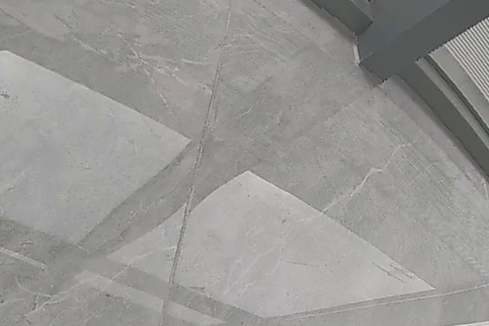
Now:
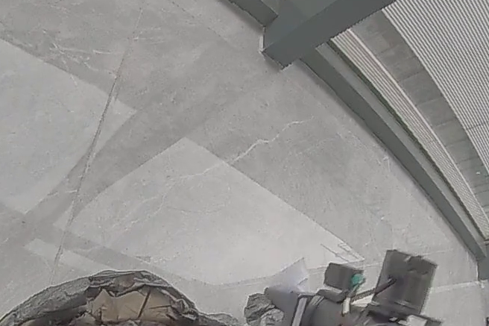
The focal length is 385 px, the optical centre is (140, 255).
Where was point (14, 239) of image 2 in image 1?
[96, 320]
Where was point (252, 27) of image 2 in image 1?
[345, 36]
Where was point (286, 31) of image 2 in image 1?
[381, 44]
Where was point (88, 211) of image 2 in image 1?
[192, 274]
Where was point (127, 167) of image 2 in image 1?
[236, 211]
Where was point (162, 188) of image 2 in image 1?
[278, 236]
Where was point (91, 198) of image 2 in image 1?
[195, 255]
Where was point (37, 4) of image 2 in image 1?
[108, 2]
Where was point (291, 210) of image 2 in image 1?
[410, 253]
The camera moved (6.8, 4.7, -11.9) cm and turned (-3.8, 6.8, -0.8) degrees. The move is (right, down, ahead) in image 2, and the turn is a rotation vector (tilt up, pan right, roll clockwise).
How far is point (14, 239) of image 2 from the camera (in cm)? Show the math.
Same point in image 1: (96, 320)
Lens distortion: small
Corrected for the turn = (96, 320) rotated by (3.8, -6.8, 0.8) degrees = (49, 294)
Disparity in y = 294 - 239 = 55 px
Pixels from centre = 294 - 255 = 39 px
Depth = (focal length * move down - pixels from centre * move ahead) / disparity = (385 * 4.7 - 39 * (-11.9)) / 55 = (1809.5 - (-464.1)) / 55 = 2273.6 / 55 = 41.3 cm
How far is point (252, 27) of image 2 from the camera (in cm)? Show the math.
Same point in image 1: (345, 36)
Lens distortion: too large to triangulate
Depth by eye: about 71.7 cm
